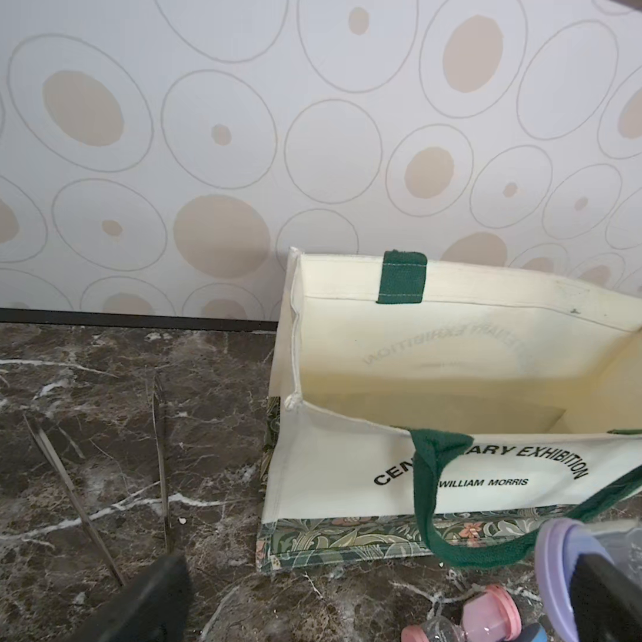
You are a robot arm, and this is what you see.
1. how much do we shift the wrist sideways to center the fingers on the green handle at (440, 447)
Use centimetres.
3.2 centimetres to the right
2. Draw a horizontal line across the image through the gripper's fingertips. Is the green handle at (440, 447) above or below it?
Above
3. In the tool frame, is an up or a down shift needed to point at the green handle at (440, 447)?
Down
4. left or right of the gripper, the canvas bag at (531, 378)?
Right
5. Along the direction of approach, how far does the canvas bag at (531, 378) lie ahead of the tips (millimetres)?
~282 millimetres
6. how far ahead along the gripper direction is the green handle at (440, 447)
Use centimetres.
~10.1 centimetres
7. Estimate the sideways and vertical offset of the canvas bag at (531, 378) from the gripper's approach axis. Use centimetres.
15.4 centimetres to the right and 11.5 centimetres down
